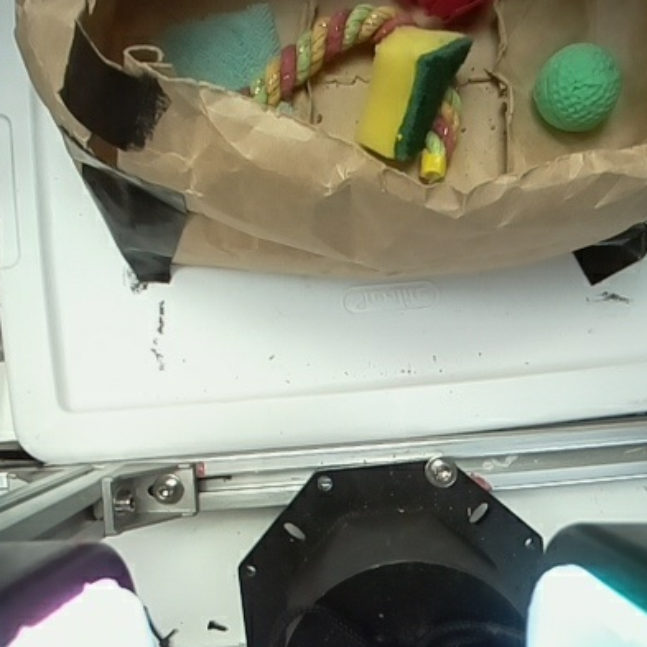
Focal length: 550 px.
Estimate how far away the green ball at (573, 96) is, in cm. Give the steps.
Real size ~ 4.2 cm
Opposite edges: (558, 127), (599, 46)
Apparent size = sqrt((599 - 558)**2 + (127 - 46)**2) = 91 px
Depth = focal length * real size / apparent size = 550 * 4.2 / 91 = 25.4 cm
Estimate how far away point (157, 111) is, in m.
0.16
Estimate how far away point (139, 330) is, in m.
0.30
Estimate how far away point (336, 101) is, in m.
0.29
